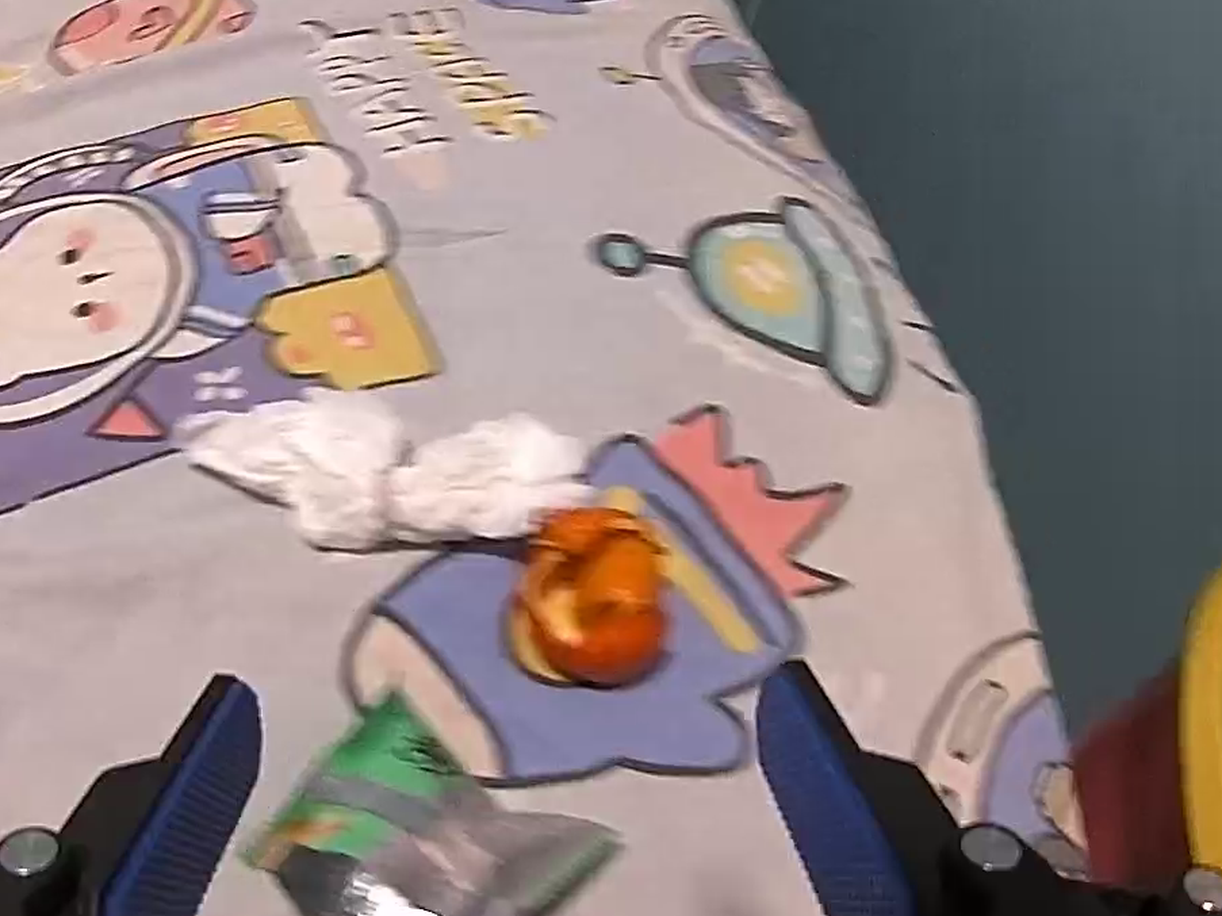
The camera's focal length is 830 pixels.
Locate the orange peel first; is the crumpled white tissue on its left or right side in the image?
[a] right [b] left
b
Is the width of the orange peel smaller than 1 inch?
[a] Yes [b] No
b
